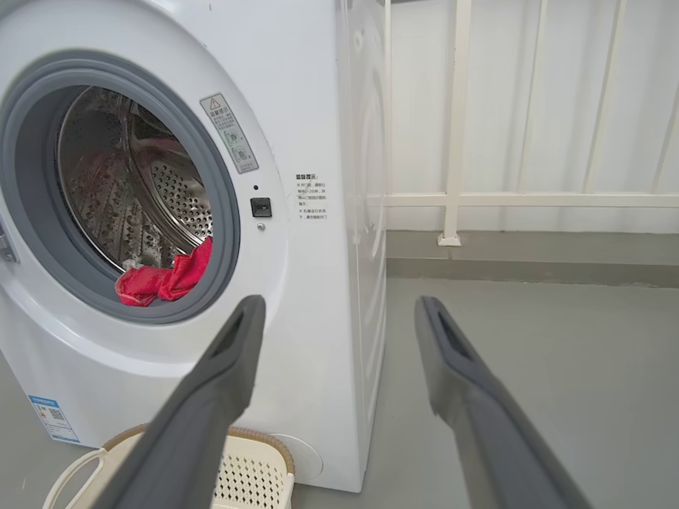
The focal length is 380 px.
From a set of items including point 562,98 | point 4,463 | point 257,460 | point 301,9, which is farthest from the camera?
point 562,98

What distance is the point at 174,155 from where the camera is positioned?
80.4cm

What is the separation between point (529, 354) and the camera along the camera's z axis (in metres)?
0.863

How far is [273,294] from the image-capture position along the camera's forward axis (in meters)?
0.450

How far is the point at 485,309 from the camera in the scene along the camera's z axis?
1.060 meters

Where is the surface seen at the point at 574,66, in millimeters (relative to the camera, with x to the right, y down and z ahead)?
(686, -550, 1136)

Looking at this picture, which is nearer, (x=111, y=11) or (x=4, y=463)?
(x=111, y=11)

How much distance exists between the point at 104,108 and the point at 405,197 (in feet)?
3.000

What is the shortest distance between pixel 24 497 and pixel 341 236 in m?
0.723

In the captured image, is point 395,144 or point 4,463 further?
point 395,144

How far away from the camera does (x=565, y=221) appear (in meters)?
1.342

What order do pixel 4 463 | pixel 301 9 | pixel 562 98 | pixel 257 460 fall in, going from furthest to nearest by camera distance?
1. pixel 562 98
2. pixel 4 463
3. pixel 257 460
4. pixel 301 9

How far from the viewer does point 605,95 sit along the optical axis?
42.42 inches

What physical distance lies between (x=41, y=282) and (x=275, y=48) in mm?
476

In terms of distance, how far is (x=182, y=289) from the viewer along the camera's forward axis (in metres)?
0.529

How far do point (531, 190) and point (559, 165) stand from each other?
0.108 meters

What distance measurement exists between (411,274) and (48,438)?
1.039m

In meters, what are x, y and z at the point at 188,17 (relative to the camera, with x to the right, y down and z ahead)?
(-0.134, -0.210, 0.337)

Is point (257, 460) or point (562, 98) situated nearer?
point (257, 460)

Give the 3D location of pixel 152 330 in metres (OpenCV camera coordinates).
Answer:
(-0.264, 0.107, 0.518)

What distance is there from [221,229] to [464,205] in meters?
1.020

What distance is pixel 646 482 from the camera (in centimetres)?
55.9

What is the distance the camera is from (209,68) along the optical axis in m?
0.365
